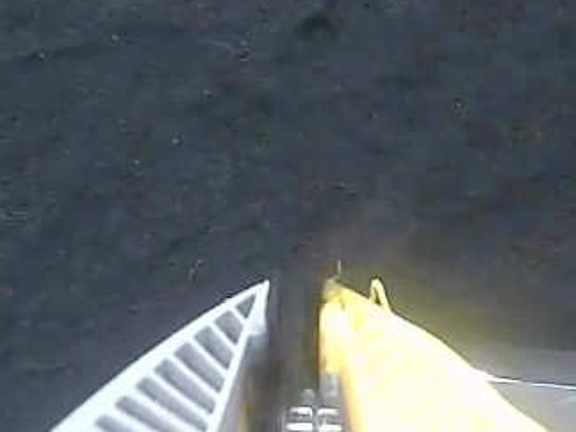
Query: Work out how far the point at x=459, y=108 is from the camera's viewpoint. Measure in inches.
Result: 8.0in
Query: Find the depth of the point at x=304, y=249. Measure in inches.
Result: 7.2in
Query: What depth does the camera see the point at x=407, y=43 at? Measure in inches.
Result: 8.2in
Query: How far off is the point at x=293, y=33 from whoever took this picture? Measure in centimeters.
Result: 20.4cm
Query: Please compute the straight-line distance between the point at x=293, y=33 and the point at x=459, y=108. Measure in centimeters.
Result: 4.6cm
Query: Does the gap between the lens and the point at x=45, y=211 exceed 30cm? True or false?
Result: false
